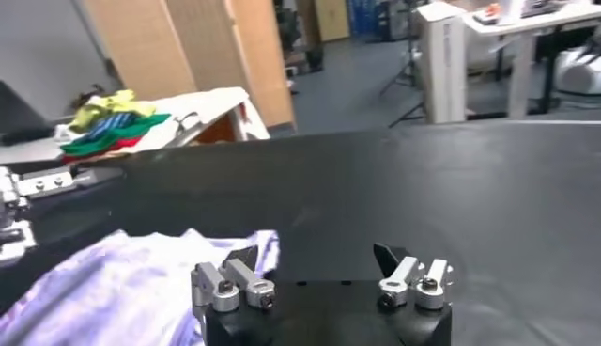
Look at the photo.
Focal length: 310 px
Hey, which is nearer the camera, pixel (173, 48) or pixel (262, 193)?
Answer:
Looks like pixel (262, 193).
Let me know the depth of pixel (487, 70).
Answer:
It's roughly 10.1 feet from the lens.
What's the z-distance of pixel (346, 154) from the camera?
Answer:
Maybe 1.8 feet.
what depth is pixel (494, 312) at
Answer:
That's 0.8 feet.
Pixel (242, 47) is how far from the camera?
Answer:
Pixel (242, 47) sits about 7.2 feet away.
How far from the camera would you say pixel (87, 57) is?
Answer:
Looks like 12.2 feet.
